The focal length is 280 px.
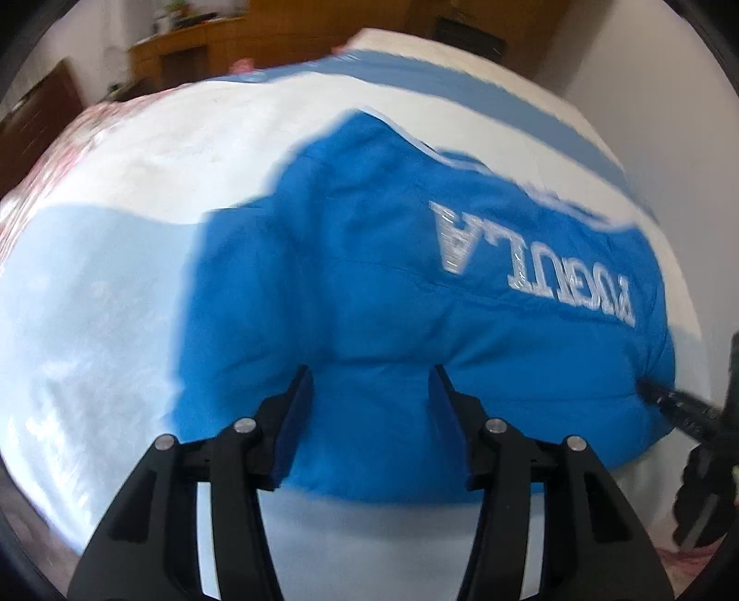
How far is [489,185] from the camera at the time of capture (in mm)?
195

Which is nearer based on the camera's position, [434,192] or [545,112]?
[434,192]

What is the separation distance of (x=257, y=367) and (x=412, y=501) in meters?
0.101

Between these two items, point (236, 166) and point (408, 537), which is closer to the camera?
point (408, 537)

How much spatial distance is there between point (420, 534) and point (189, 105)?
0.538 m

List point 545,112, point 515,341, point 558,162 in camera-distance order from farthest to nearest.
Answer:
point 545,112, point 558,162, point 515,341

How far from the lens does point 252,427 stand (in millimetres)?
73

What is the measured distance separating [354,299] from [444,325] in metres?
0.050

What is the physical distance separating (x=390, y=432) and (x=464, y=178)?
0.595ft

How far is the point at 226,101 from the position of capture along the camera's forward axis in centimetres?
27.6

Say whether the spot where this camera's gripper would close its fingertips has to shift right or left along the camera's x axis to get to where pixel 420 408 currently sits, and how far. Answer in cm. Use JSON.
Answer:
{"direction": "right", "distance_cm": 2.4}

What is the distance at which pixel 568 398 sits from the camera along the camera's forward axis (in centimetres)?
14.7

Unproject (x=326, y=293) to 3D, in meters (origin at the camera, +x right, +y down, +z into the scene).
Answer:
(-0.023, -0.007, 0.144)

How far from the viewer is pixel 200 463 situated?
6.3 cm

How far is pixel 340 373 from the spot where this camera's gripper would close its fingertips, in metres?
0.016

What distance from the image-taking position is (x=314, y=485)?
0.115m

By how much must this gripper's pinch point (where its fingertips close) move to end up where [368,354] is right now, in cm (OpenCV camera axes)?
(-0.1, -1.2, 0.9)

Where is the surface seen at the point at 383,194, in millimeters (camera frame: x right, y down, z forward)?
(7, -71, 169)

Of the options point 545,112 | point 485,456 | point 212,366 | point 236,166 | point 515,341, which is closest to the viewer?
point 485,456

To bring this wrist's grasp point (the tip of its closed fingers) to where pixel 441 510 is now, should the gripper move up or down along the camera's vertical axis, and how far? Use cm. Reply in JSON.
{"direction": "down", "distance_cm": 8.7}

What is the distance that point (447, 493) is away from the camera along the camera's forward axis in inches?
4.78

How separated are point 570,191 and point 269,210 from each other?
0.409 metres

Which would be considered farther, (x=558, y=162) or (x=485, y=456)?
(x=558, y=162)

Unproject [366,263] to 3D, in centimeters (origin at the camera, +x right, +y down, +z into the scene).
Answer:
(-0.3, -2.4, 15.2)

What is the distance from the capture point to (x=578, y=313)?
169mm

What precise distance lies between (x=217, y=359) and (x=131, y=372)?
0.097m

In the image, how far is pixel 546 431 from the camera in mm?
136
